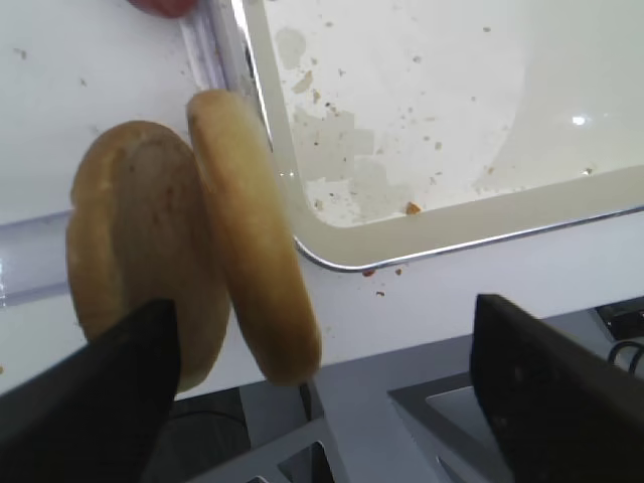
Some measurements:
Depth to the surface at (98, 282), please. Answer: Its depth is about 119mm.
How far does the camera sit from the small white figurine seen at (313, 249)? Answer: I'd need a view that shows the small white figurine, and this one doesn't.
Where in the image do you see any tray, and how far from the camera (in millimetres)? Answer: (453, 225), 210mm
